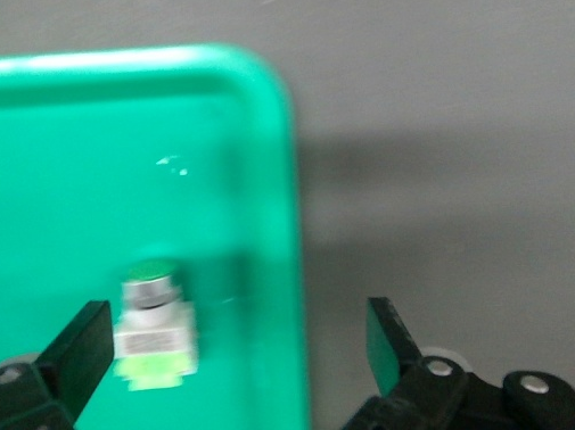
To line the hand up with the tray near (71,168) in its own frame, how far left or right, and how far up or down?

The sideways and vertical offset from the gripper's axis to the tray near (71,168) is 9.8 centimetres to the left and 5.2 centimetres up.

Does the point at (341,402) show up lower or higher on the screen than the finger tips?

The point at (341,402) is lower in the shot.

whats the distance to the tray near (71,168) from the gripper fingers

That's about 13.7 centimetres.

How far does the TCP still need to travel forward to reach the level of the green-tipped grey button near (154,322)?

Roughly 6.2 centimetres.

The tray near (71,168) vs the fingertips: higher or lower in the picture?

In the picture, the tray near (71,168) appears higher than the fingertips.

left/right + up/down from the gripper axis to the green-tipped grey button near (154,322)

The gripper should go 4.9 centimetres to the left and 2.7 centimetres down.

